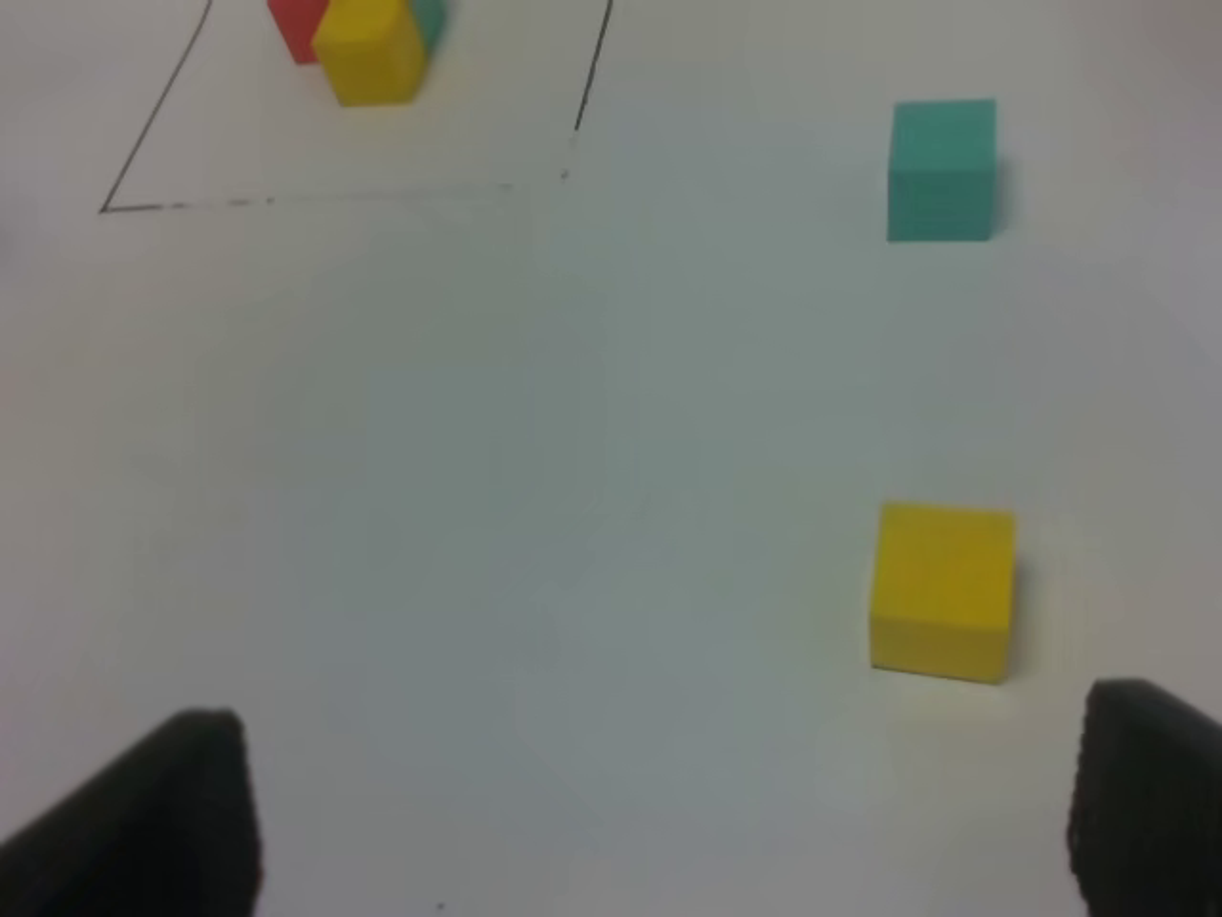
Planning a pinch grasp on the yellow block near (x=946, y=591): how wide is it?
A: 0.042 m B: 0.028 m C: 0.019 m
A
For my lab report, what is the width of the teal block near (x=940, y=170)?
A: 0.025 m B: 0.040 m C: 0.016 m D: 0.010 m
B
